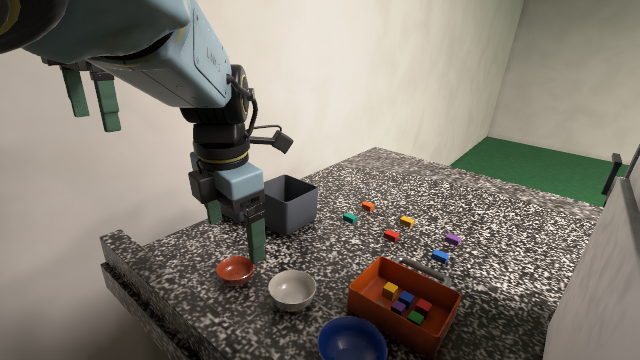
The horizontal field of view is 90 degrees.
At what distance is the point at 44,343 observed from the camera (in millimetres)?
909

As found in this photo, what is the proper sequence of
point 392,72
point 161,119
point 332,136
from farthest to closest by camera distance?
point 392,72
point 332,136
point 161,119

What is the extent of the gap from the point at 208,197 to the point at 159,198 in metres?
0.752

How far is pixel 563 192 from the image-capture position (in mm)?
3395

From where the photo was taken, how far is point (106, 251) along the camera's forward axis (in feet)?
2.040

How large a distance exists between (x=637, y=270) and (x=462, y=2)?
3.043 meters

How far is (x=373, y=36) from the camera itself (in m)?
1.776

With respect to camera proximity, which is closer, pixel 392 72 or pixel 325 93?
pixel 325 93

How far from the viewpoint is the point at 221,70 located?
0.991 ft

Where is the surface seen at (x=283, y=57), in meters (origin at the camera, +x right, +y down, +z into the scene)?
(-0.148, -0.495, 1.301)

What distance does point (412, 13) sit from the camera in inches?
80.88

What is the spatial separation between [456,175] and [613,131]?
476.6cm

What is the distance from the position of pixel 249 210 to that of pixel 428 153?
301.4 centimetres

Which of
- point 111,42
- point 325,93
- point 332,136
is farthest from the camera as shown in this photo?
point 332,136

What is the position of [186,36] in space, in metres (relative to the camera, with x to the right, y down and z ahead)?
(-0.082, -0.088, 0.198)

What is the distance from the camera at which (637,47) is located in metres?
4.014

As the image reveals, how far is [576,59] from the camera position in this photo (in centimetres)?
440.0

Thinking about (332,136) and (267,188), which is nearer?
(267,188)

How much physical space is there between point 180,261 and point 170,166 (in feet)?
1.598

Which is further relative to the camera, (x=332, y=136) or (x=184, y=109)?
(x=332, y=136)

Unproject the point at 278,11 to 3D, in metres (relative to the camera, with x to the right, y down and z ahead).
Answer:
(-0.157, -0.635, 1.214)

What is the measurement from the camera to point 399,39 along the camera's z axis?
202.0cm

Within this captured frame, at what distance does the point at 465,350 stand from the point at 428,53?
2368 millimetres
